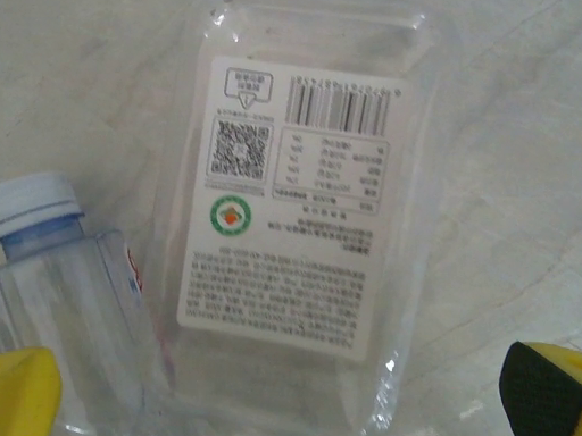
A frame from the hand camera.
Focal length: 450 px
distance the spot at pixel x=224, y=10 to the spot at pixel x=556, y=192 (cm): 14.2
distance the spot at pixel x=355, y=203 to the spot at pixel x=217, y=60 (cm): 5.8
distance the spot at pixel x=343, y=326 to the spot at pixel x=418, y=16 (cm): 12.4
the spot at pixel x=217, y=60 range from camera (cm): 12.9
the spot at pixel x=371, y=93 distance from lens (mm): 129
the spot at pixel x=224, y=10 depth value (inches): 5.1
